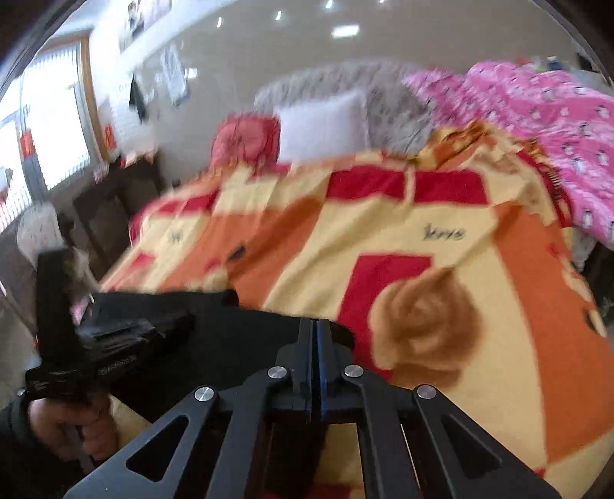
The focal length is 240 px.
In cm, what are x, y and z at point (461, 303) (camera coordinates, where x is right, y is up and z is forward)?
(13.7, -3.6, 18.3)

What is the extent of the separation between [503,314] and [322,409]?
194 millimetres

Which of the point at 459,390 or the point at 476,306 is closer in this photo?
the point at 459,390

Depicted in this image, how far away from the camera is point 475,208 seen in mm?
268

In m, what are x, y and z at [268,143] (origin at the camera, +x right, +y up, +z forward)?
(-0.177, 0.495, 0.870)

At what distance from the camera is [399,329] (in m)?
0.18

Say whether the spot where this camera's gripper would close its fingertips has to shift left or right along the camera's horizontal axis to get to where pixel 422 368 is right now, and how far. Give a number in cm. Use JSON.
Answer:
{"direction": "right", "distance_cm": 8.1}

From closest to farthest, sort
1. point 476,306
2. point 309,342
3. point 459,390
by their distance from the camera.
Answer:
point 309,342, point 459,390, point 476,306

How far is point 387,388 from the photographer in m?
0.07

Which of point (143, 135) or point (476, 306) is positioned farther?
point (143, 135)

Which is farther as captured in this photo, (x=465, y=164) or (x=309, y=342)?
(x=465, y=164)

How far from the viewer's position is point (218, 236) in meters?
0.37

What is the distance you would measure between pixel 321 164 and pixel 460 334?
66.7 centimetres

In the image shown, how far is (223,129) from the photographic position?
3.084 feet

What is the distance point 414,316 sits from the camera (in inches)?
7.33

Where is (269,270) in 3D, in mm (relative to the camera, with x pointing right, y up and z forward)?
(-51, -8, 281)

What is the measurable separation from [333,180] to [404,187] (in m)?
0.11

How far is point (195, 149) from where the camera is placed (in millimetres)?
1444

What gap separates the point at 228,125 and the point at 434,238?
3.479 ft

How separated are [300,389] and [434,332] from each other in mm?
143

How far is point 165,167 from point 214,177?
1223 mm

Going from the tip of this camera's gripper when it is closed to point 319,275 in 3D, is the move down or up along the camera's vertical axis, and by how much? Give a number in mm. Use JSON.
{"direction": "up", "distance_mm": 24}

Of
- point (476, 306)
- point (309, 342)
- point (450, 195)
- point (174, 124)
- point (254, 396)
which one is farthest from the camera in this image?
point (174, 124)

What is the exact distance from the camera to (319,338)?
0.10 m

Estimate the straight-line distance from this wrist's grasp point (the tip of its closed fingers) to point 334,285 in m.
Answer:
0.11

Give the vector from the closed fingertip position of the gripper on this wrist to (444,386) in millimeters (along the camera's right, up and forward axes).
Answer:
(93, -50, 3)

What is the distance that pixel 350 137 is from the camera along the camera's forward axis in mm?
768
